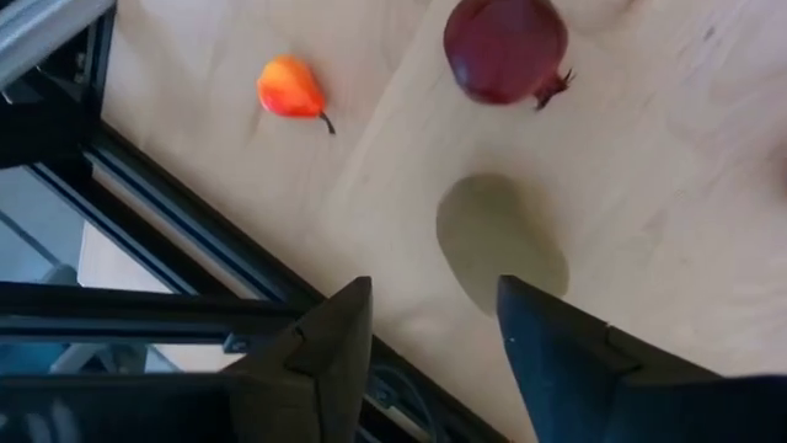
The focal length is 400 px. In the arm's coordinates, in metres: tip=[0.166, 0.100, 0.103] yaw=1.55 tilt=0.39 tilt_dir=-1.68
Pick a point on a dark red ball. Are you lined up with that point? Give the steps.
Dark red ball: pixel (504, 49)
Where the gripper would land: (496, 197)
Gap right in the image ≈ 0.004 m
Gap up in the image ≈ 0.067 m
Image right, in the arm's axes = (cos(yaw), sin(yaw)) = (cos(1.55), sin(1.55)) = (0.021, 1.000)
Image up, in the arm's axes = (-sin(yaw), cos(yaw)) = (-1.000, 0.021)
Move = gap right × image right + gap up × image up = 0.004 × (0.021, 1.000) + 0.067 × (-1.000, 0.021) = (-0.067, 0.005) m
Goal = tip + move = (0.166, 0.100) + (-0.067, 0.005) = (0.099, 0.105) m
Length of the move = √((-0.067)² + 0.005²) = 0.067 m
Lined up (within 0.02 m)? 0.067 ≥ 0.02, so no
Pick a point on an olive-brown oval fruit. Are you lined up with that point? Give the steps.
Olive-brown oval fruit: pixel (503, 240)
Where the gripper would land: (496, 197)
Gap right in the image ≈ 0.004 m
Gap up in the image ≈ -0.024 m
Image right, in the arm's axes = (cos(yaw), sin(yaw)) = (cos(1.55), sin(1.55)) = (0.021, 1.000)
Image up, in the arm's axes = (-sin(yaw), cos(yaw)) = (-1.000, 0.021)
Move = gap right × image right + gap up × image up = 0.004 × (0.021, 1.000) + (-0.024) × (-1.000, 0.021) = (0.024, 0.003) m
Goal = tip + move = (0.166, 0.100) + (0.024, 0.003) = (0.190, 0.103) m
Length of the move = √(0.024² + 0.003²) = 0.024 m
Lined up (within 0.02 m)? 0.024 ≥ 0.02, so no
